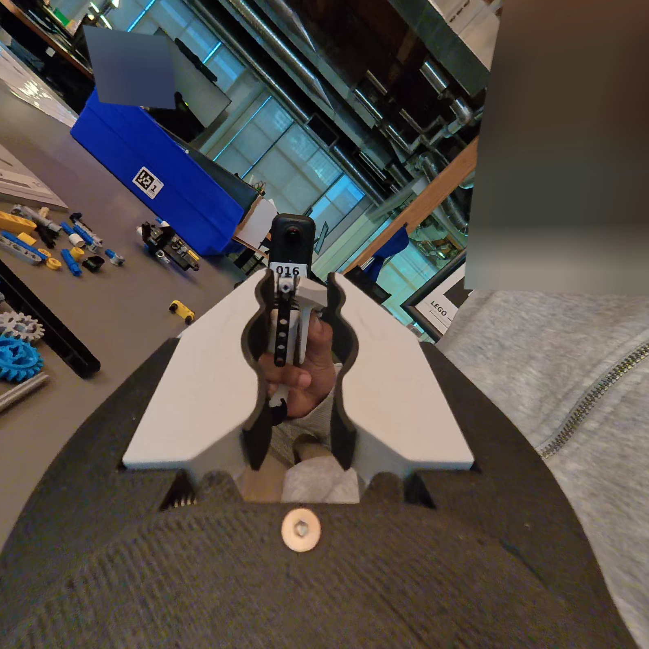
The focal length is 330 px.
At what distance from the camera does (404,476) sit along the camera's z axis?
6.7 centimetres

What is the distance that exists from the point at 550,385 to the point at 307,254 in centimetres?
22.9

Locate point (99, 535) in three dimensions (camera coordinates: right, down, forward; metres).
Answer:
(-0.036, 0.034, 0.053)

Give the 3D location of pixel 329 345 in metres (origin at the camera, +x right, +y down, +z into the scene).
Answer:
(0.003, 0.016, 0.280)

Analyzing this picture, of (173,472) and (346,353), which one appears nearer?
(173,472)

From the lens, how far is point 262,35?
4431 mm

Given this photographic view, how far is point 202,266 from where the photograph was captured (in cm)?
47.5

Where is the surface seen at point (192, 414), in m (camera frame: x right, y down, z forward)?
(-0.029, 0.019, 0.072)

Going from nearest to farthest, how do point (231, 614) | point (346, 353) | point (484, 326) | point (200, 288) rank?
1. point (231, 614)
2. point (346, 353)
3. point (484, 326)
4. point (200, 288)

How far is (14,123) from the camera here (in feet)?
1.064

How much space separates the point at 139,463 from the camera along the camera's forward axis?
0.206ft

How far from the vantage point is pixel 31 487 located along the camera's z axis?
0.105 meters

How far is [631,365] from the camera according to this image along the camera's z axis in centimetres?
18.9

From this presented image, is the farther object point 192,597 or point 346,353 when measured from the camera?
point 346,353

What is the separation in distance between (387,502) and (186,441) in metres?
0.040

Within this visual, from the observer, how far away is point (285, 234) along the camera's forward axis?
327mm

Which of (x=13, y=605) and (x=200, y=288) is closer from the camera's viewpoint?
(x=13, y=605)

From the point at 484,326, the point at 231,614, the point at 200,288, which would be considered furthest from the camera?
the point at 200,288

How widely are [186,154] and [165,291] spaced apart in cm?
28.3

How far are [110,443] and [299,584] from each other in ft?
0.149

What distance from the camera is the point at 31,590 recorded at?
47mm

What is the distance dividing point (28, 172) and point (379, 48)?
461.5cm

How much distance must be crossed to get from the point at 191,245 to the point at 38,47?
239.4 cm
